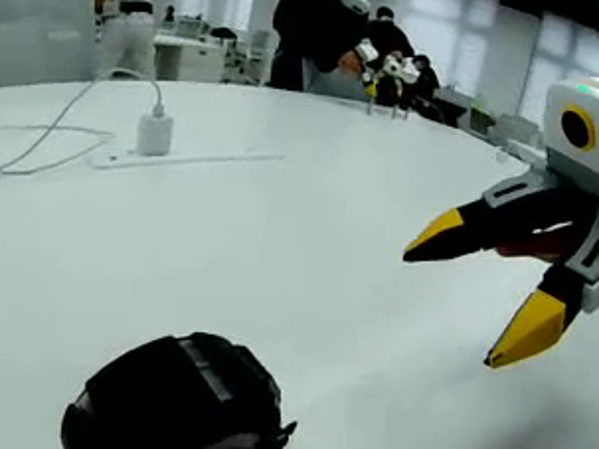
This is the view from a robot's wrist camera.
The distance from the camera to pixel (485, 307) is 0.408 m.
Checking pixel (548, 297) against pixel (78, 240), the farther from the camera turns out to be pixel (78, 240).
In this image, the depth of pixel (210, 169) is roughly 0.534 m.
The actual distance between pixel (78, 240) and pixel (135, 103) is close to 0.551 m.
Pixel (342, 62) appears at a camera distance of 1.482 m.
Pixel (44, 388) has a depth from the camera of 0.184 m.
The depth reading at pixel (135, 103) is 0.780 m.
